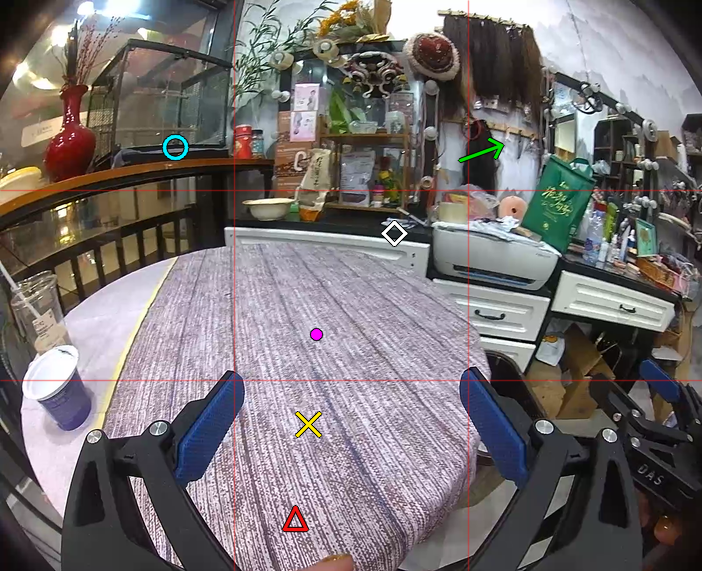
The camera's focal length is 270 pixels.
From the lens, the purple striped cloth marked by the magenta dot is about 34.8 cm away.
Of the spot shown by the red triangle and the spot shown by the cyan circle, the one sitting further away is the spot shown by the cyan circle.
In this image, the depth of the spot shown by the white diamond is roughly 82.2 cm.
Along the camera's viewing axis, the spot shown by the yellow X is 21.5 cm out.
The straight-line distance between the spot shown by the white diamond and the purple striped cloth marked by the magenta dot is 56.3 cm.
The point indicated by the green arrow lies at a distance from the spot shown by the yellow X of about 124.7 cm.
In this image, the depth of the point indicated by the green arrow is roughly 91.5 cm.
